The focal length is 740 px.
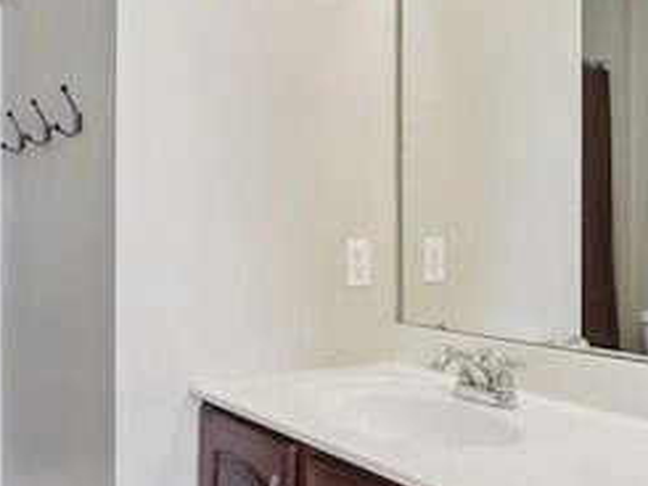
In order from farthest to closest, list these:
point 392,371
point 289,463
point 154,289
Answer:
1. point 392,371
2. point 154,289
3. point 289,463

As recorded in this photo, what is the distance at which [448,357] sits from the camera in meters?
1.70

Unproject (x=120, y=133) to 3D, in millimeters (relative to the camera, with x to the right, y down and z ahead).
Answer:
(-427, -230, 1529)

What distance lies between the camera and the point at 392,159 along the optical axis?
1963 millimetres

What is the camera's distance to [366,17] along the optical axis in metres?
1.91

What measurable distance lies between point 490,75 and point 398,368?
764 mm

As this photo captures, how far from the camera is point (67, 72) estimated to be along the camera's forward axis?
1786 millimetres

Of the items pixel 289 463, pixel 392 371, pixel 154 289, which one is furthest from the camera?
pixel 392 371

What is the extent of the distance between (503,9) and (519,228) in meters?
0.52

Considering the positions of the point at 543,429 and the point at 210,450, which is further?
the point at 210,450

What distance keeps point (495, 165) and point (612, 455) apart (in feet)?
2.58

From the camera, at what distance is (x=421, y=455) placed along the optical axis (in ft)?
3.75

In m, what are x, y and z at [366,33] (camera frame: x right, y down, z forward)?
(0.11, -0.55, 1.91)

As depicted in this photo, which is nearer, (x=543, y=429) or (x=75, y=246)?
(x=543, y=429)

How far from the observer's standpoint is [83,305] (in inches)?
66.8

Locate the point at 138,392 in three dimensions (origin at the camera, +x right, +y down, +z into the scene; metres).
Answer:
(-0.39, 0.32, 1.56)

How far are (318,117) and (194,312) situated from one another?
574 mm

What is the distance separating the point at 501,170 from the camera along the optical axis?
1.76 m

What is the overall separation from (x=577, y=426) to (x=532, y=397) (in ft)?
0.73

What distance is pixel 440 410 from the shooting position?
1558 mm

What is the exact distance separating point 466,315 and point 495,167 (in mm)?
367

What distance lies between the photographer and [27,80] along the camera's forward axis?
207 centimetres

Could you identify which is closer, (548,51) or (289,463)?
(289,463)
